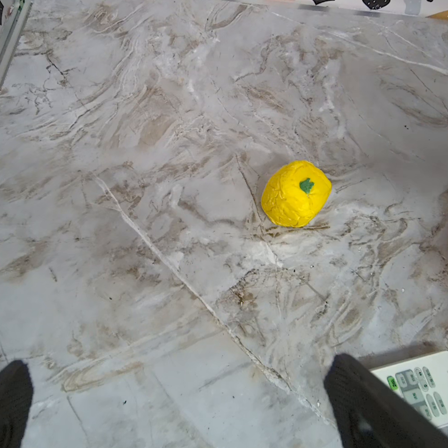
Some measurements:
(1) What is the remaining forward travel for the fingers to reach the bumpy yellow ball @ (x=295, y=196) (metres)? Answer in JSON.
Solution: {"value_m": 0.22}
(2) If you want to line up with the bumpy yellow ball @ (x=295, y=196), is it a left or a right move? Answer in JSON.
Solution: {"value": "right"}
